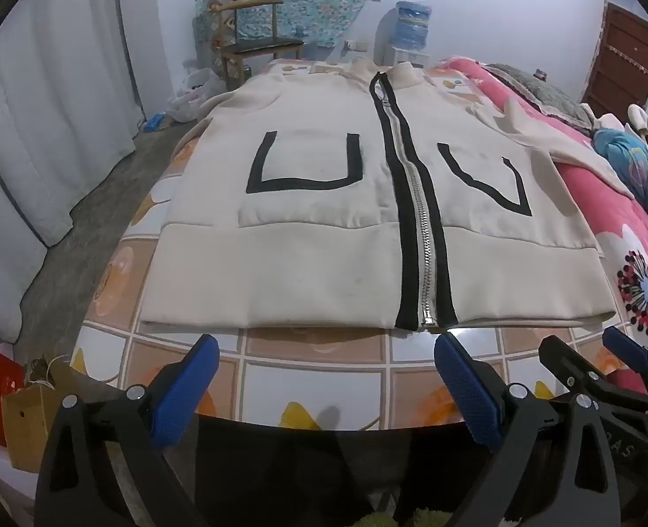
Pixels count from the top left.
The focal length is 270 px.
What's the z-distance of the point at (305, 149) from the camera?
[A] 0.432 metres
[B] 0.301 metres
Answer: B
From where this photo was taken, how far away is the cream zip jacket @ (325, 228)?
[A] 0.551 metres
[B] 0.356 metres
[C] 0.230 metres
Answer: C
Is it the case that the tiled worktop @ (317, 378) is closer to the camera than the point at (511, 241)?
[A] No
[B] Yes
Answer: B
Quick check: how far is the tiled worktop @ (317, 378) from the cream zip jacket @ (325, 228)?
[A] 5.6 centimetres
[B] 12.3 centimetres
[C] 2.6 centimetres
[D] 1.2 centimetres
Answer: B
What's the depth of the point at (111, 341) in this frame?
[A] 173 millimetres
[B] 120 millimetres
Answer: A
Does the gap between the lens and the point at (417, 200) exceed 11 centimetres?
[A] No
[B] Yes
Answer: B
